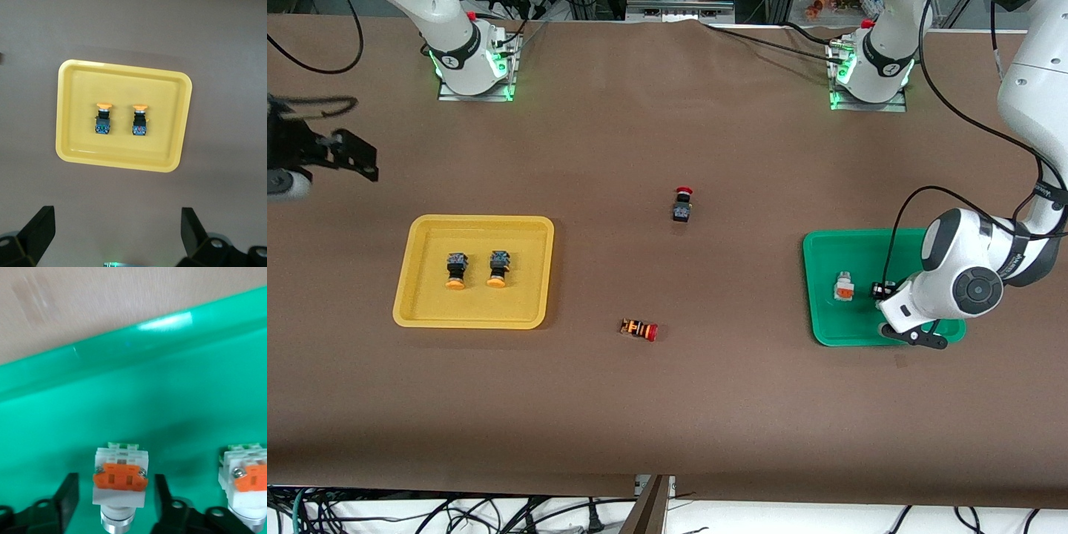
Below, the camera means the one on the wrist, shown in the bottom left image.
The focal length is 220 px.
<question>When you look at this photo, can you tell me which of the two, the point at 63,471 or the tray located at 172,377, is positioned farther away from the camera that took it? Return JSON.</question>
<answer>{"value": "point at 63,471"}</answer>
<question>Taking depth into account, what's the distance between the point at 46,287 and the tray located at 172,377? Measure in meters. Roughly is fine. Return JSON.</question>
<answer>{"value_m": 0.10}</answer>
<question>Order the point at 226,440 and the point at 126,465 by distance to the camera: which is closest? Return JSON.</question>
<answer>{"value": "point at 126,465"}</answer>
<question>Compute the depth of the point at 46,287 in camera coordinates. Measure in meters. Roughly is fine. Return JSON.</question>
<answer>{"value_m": 0.13}</answer>
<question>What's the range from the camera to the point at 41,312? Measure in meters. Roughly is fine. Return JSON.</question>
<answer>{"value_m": 0.13}</answer>
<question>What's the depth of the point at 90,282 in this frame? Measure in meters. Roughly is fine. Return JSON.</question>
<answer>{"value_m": 0.13}</answer>
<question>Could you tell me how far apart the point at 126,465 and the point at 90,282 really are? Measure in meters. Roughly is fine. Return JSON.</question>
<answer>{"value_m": 0.12}</answer>
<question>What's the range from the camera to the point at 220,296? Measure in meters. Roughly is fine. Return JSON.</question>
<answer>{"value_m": 0.13}</answer>
